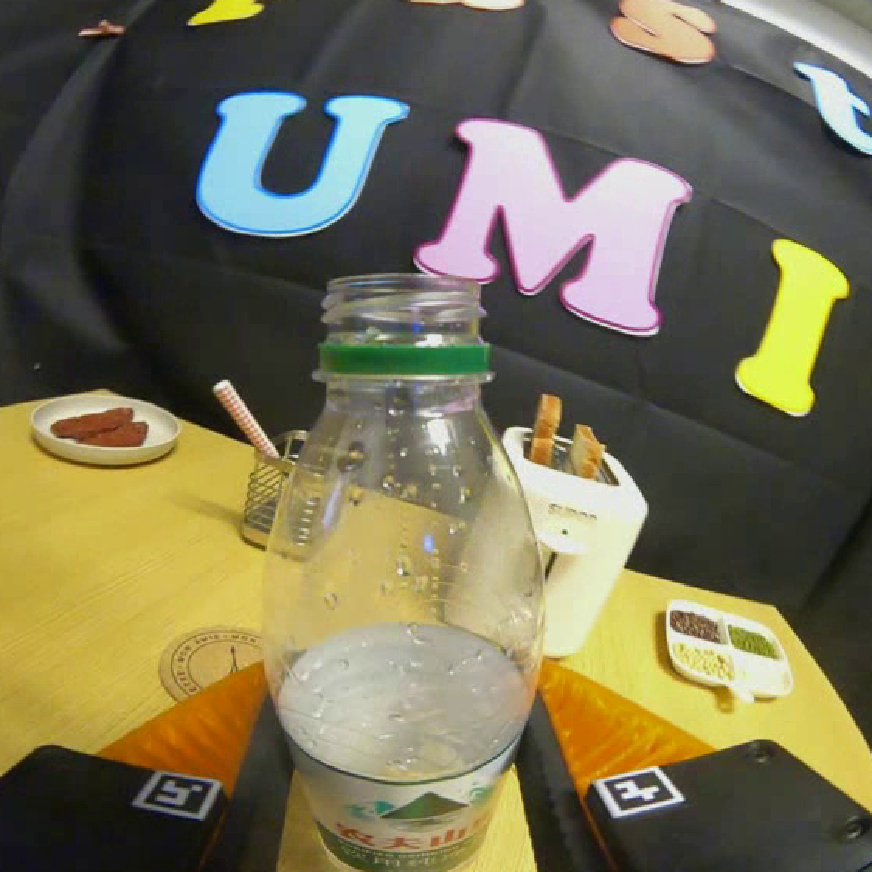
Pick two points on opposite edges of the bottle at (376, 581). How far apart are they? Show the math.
Actual size ≈ 5.7 cm
Edge pixels: (264, 581), (540, 581)
Apparent size = 540 - 264 = 276 px
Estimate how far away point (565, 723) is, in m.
0.099
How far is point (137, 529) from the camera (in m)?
0.438
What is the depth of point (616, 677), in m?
0.379
